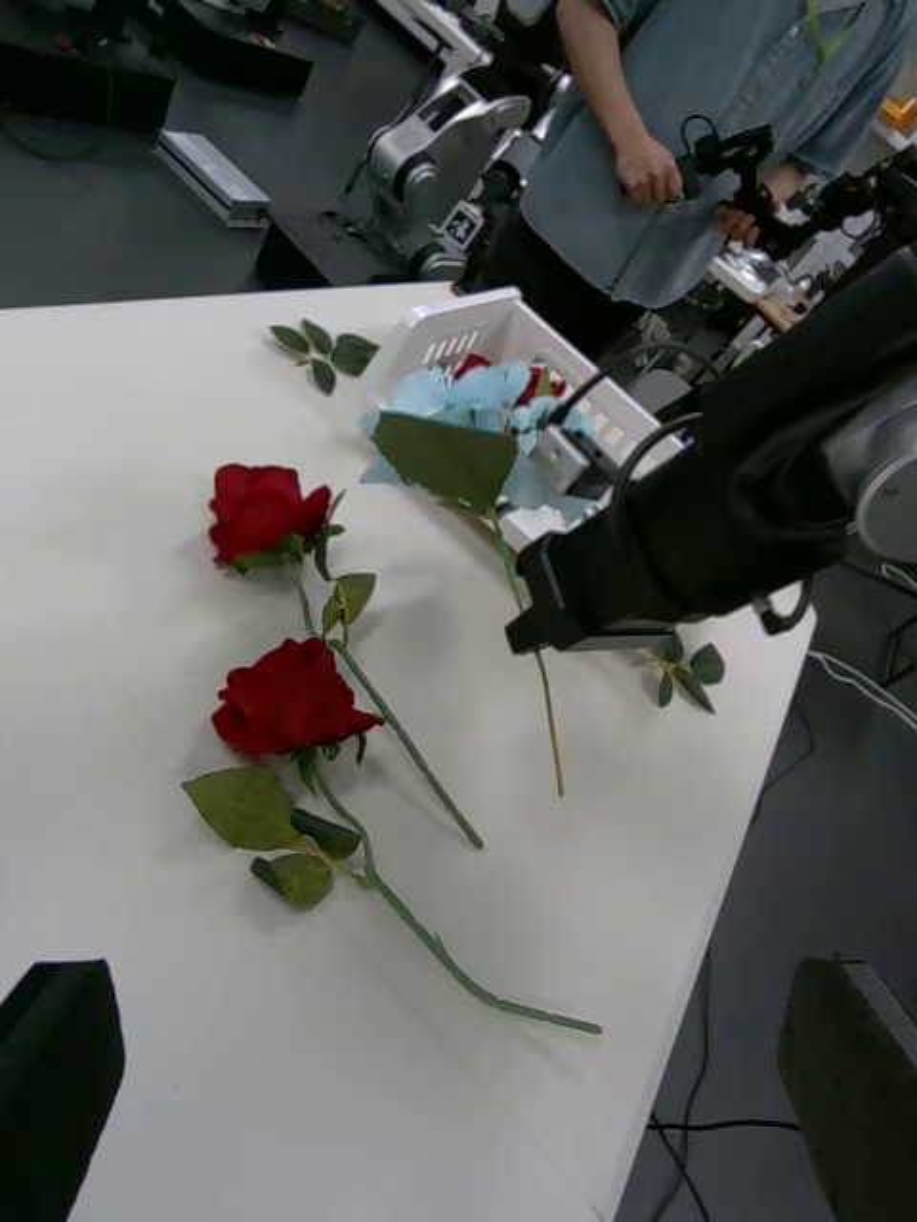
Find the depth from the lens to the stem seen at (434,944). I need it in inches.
about 17.3 inches
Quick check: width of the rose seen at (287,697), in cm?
about 7.4 centimeters
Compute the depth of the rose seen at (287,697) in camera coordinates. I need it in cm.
about 42.9 centimeters
